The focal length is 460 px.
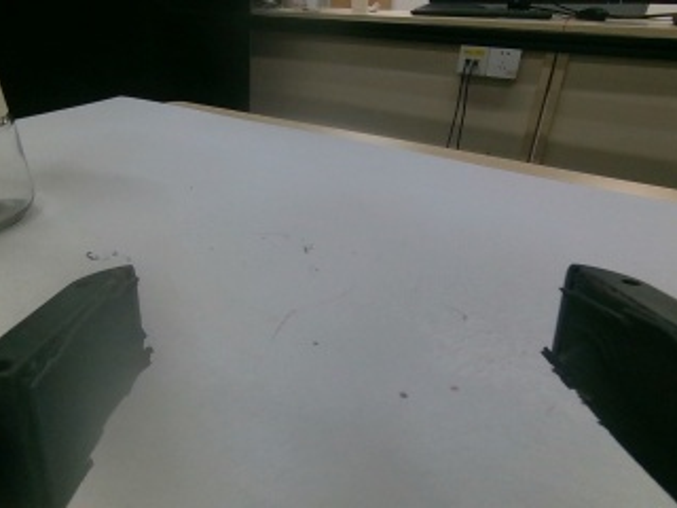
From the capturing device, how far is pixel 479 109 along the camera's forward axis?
1.443 metres

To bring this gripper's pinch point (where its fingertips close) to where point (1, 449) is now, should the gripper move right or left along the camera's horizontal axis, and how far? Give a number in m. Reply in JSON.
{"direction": "left", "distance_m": 0.044}

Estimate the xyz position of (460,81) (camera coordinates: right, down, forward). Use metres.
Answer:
(0.369, -0.527, 1.428)

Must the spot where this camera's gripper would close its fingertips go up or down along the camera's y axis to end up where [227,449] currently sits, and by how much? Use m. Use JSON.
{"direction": "down", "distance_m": 0.063}

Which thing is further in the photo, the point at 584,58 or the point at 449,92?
the point at 449,92

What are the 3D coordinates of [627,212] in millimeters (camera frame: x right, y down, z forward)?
(214, -31, 356)

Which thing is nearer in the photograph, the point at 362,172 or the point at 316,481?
the point at 316,481

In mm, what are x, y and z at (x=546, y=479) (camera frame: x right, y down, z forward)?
(70, 76, 159)

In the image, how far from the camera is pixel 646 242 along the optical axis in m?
0.314

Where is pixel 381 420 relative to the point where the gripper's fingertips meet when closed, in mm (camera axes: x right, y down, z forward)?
(15, 57, 64)

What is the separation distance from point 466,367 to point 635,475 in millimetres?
67

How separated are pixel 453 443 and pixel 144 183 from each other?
1.022ft

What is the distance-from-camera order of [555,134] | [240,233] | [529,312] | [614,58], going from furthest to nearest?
[555,134] → [614,58] → [240,233] → [529,312]

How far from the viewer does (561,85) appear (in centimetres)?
133.2

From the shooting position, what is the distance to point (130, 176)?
1.249 feet

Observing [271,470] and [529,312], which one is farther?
[529,312]

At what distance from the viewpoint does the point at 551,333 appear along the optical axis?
22.7cm

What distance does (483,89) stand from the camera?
141.6 cm

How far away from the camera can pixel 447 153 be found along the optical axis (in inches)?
21.23

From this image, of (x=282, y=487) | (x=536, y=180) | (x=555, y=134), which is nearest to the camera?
(x=282, y=487)

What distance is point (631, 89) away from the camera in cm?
127.3

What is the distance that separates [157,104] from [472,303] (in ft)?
1.747

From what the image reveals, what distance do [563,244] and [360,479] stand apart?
0.725ft

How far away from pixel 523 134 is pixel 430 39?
403 mm

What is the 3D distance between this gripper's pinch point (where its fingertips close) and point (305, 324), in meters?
0.115

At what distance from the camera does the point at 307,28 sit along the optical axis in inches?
61.04

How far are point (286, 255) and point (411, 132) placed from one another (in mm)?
1372
